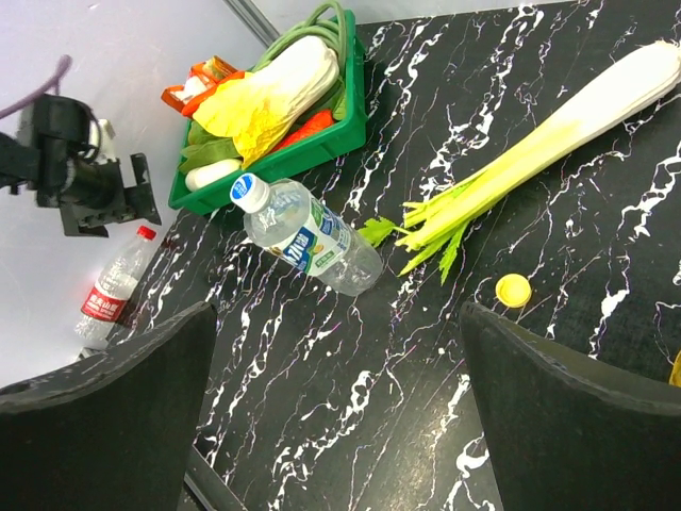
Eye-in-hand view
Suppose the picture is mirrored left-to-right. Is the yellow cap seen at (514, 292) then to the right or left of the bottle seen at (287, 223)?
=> left
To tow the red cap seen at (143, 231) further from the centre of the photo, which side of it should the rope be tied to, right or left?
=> left
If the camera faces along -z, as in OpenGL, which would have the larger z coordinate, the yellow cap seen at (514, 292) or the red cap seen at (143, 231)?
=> the yellow cap
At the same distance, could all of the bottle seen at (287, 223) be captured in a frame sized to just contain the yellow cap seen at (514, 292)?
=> no
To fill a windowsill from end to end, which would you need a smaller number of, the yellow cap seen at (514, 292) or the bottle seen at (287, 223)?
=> the bottle
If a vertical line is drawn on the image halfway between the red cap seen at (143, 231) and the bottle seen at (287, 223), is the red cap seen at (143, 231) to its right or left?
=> left
